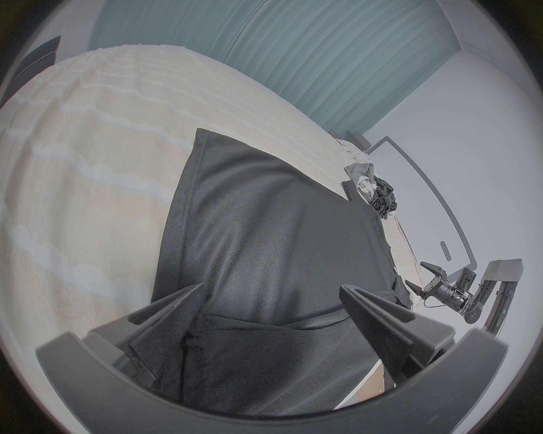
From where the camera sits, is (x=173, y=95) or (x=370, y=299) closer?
(x=370, y=299)

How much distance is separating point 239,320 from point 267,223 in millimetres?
94

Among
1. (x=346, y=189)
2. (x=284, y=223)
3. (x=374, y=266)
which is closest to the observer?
(x=284, y=223)

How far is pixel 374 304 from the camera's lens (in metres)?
0.061

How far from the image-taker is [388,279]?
30.0 centimetres

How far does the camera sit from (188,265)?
0.288ft

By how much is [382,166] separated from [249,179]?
1.647m

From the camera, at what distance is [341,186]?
0.422 metres

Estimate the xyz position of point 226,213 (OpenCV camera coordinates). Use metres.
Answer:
(-0.038, -0.003, 0.128)

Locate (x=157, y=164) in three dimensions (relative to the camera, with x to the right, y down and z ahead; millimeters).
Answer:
(-104, -48, 110)

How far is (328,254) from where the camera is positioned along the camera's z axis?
193 mm

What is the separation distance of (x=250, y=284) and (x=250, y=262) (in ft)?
0.057

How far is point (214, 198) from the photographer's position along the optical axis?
128 millimetres

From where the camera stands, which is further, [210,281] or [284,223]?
[284,223]

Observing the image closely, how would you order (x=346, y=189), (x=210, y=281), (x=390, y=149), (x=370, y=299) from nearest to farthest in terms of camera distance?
(x=370, y=299) < (x=210, y=281) < (x=346, y=189) < (x=390, y=149)

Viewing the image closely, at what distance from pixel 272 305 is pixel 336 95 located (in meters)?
1.813

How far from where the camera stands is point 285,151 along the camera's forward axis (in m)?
0.298

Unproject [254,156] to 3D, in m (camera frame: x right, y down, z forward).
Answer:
(-0.021, -0.082, 0.192)

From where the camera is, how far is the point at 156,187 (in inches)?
3.95

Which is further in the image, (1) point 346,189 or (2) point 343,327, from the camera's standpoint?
(1) point 346,189

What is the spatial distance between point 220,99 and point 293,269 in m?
0.366

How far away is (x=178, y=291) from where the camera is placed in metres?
0.072

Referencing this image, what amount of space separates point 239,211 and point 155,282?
3.55 inches
